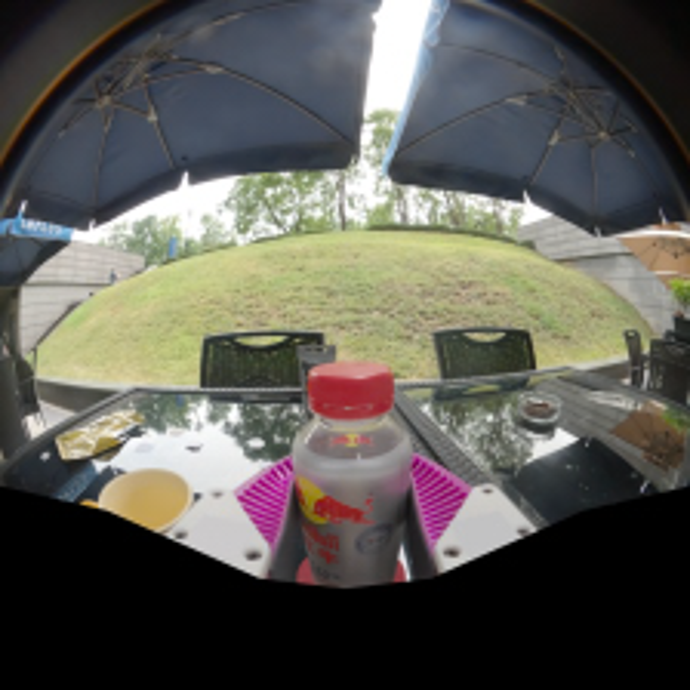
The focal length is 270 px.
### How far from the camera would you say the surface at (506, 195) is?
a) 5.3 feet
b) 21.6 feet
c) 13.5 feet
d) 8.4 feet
a)

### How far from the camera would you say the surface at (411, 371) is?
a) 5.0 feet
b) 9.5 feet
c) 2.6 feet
b)

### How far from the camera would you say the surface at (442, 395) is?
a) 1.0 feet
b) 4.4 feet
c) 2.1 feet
c)

